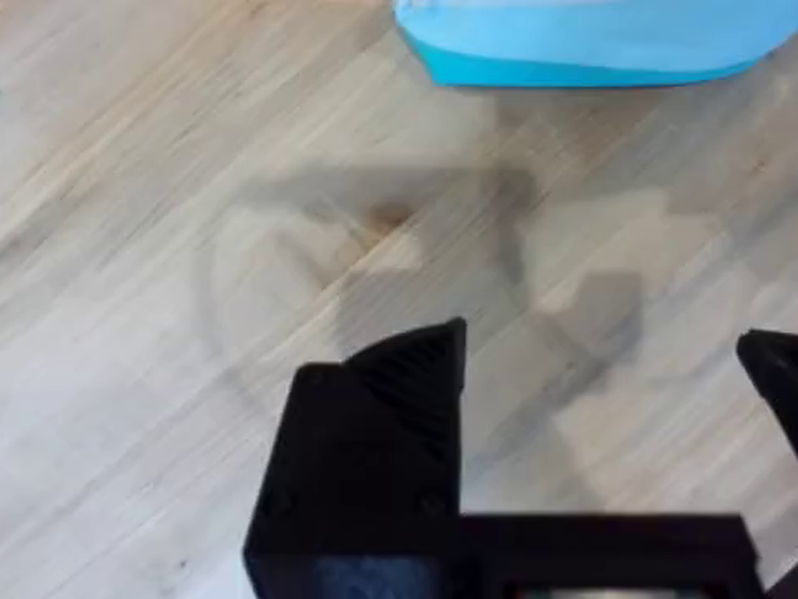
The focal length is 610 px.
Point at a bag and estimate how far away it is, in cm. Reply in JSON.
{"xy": [607, 40], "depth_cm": 33.1}
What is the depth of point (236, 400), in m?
0.365
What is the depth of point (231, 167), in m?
0.357
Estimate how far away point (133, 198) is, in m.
0.351
